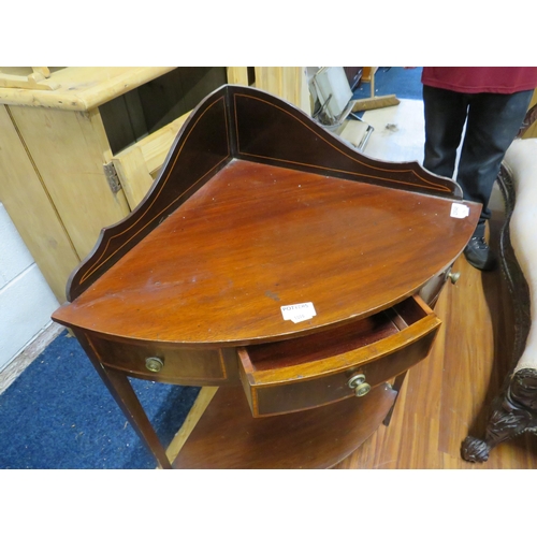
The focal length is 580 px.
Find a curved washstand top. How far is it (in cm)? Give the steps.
Location: (254, 143)
Opposite edges: (73, 272), (453, 182)
Span in pixels = √((453 − 73)² + (272 − 182)²) = 391 px
Actual span ≈ 60.6 cm
Depth = focal length × actual span ÷ span in pixels = 580 × 60.6 ÷ 391 = 89.9 cm
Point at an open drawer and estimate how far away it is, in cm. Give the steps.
Location: (336, 360)
Opposite edges: (246, 390), (439, 323)
Span in pixels = √((439 − 246)² + (390 − 323)²) = 204 px
Actual span ≈ 25.4 cm
Depth = focal length × actual span ÷ span in pixels = 580 × 25.4 ÷ 204 = 72.2 cm
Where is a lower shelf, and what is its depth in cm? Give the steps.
Location: (280, 433)
Opposite edges: (184, 446), (383, 418)
Span in pixels = √((383 − 184)² + (446 − 418)²) = 201 px
Actual span ≈ 35.8 cm
Depth = focal length × actual span ÷ span in pixels = 580 × 35.8 ÷ 201 = 103.3 cm
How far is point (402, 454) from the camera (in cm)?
105.3
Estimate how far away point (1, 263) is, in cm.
114.3
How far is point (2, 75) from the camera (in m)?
0.862
